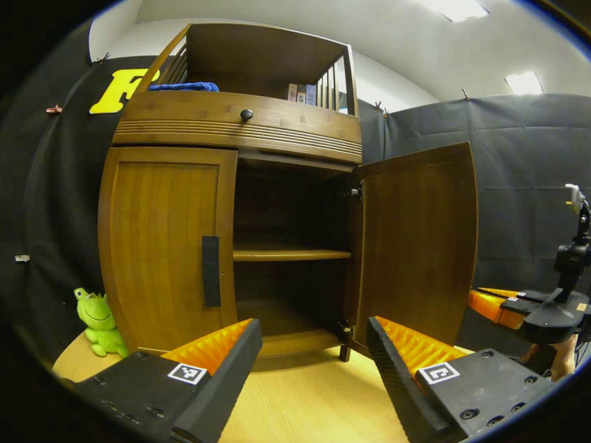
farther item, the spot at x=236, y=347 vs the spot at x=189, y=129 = The spot at x=189, y=129
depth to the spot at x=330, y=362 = 21.6 in
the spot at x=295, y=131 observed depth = 17.9 in
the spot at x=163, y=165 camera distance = 14.5 in
